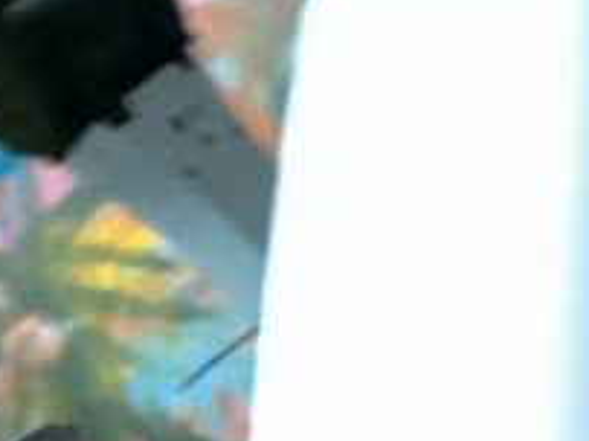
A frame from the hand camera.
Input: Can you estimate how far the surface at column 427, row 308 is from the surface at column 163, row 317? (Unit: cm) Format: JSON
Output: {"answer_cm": 135.6}
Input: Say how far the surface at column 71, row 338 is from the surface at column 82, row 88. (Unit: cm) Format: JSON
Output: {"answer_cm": 114.1}
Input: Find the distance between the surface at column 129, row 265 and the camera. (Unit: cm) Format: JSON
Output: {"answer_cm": 137.8}
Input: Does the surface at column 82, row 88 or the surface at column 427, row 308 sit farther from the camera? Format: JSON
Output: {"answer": "surface at column 82, row 88"}
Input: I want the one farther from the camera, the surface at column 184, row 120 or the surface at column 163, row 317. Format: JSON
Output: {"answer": "surface at column 163, row 317"}
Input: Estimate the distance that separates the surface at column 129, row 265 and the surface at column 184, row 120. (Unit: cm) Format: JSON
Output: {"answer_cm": 95.6}
